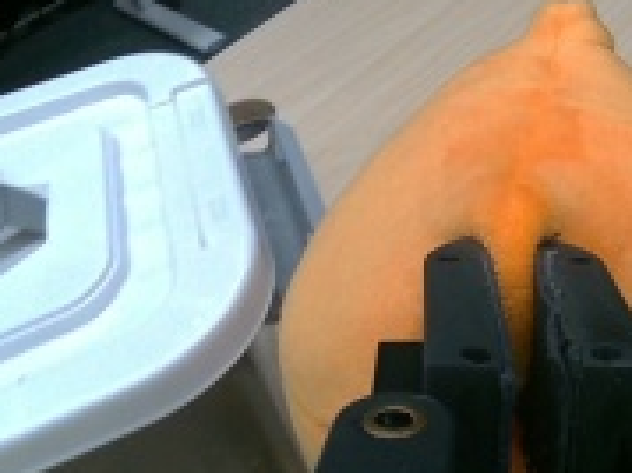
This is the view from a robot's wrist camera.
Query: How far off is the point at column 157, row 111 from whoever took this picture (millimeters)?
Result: 278 mm, roughly.
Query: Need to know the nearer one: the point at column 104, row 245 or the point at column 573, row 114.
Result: It's the point at column 573, row 114.
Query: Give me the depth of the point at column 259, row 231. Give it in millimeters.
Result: The point at column 259, row 231 sits about 222 mm away.
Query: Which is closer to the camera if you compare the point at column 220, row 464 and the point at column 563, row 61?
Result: That's the point at column 563, row 61.
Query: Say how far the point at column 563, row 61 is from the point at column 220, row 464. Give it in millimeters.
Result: Close to 166 mm.
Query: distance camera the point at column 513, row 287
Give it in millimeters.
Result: I'd estimate 111 mm.
